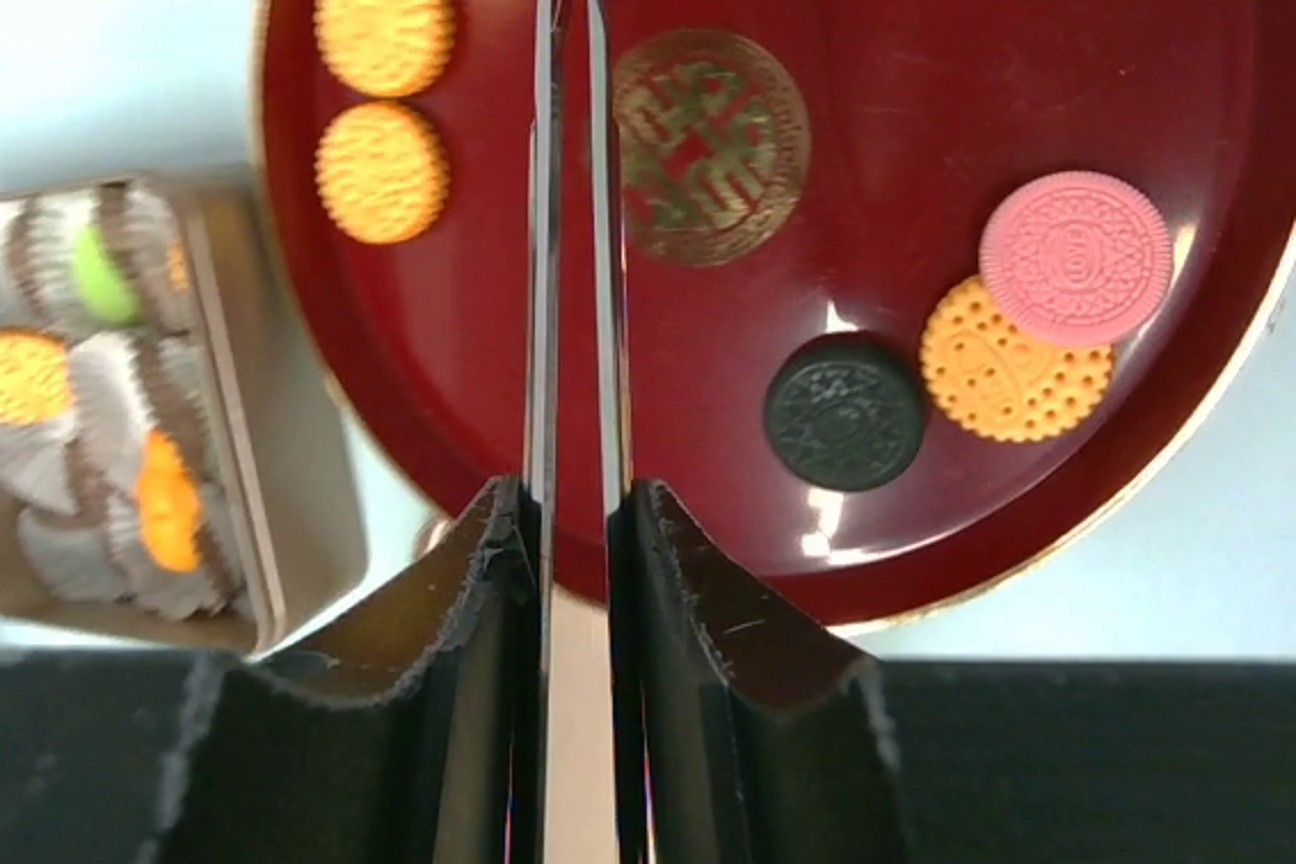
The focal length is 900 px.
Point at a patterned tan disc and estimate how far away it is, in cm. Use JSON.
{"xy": [709, 115], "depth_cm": 26.4}
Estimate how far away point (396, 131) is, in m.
0.30
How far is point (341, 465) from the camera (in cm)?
36.0
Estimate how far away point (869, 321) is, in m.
0.26
